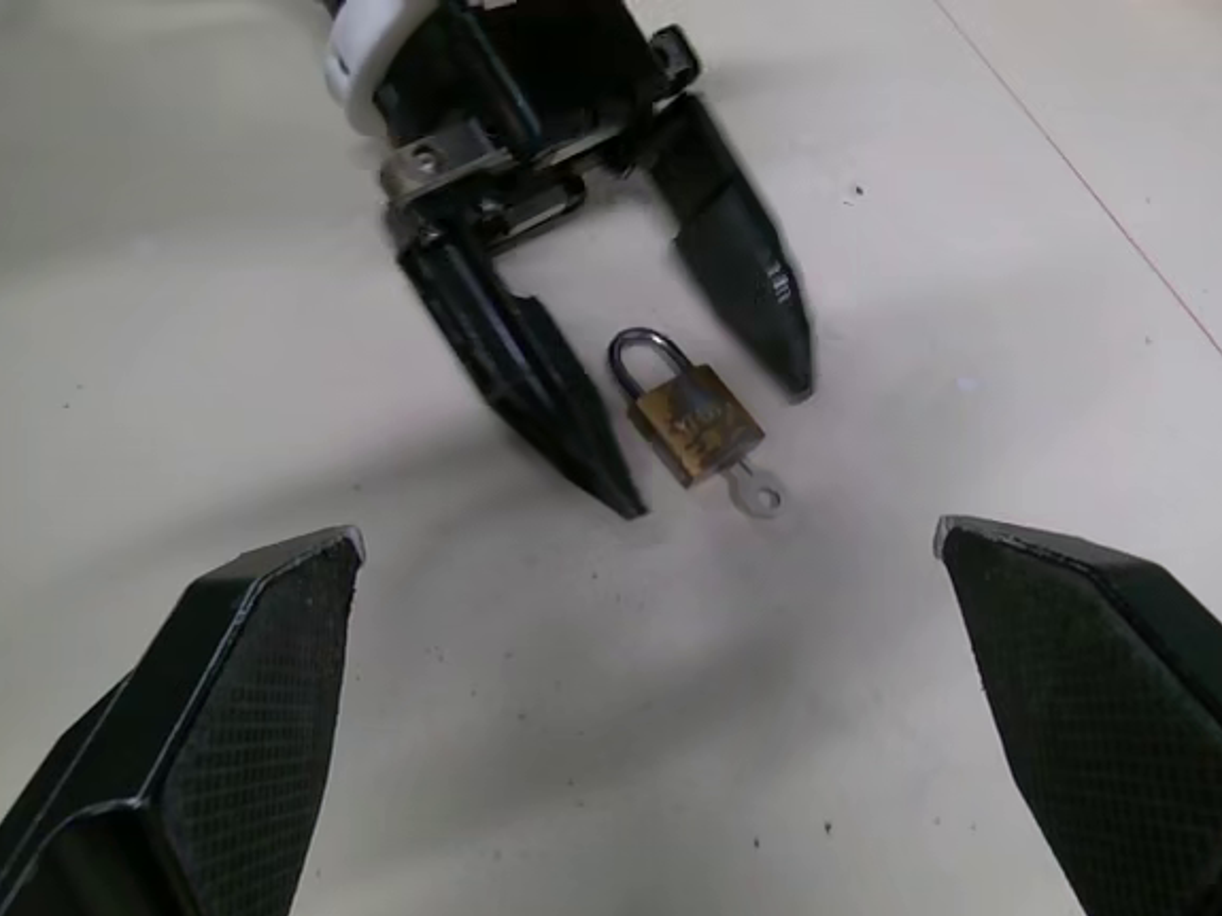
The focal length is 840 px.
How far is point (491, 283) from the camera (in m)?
0.178
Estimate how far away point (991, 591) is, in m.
0.092
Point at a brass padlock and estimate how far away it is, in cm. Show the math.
Location: (696, 423)
Endpoints: (625, 333), (767, 515)
Apparent size = √((767 − 625)² + (515 − 333)²) = 231 px
Real size ≈ 5.8 cm
Depth = focal length × real size ÷ apparent size = 840 × 5.8 ÷ 231 = 21.1 cm
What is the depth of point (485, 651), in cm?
17.1
